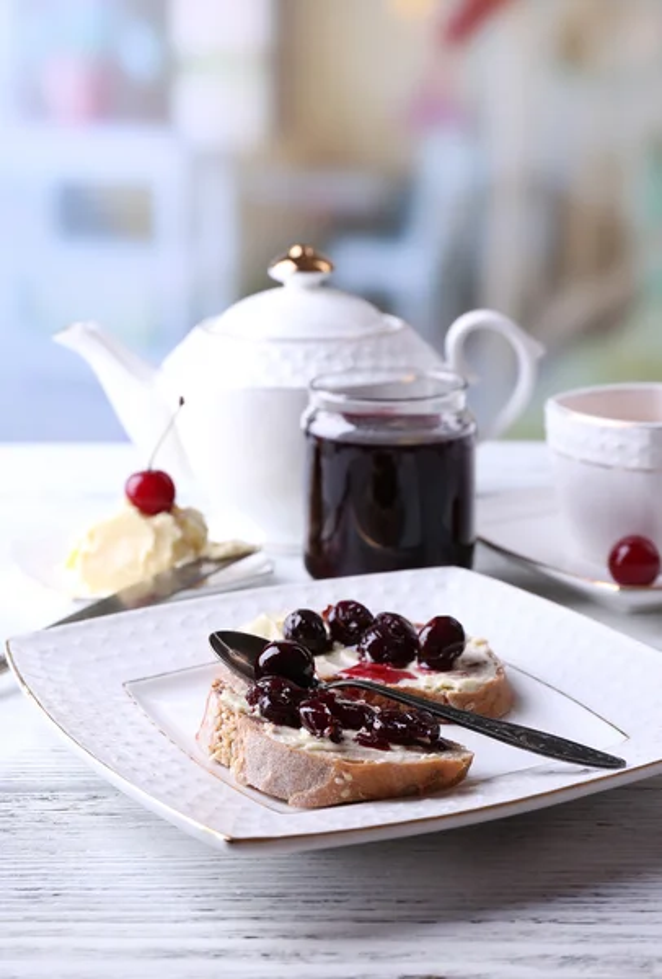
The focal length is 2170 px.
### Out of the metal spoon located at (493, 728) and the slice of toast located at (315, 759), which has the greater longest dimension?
metal spoon

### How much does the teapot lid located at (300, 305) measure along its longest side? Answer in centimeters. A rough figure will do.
8

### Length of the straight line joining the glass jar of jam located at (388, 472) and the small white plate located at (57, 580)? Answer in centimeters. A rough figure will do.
16

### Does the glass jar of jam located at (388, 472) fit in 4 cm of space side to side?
No

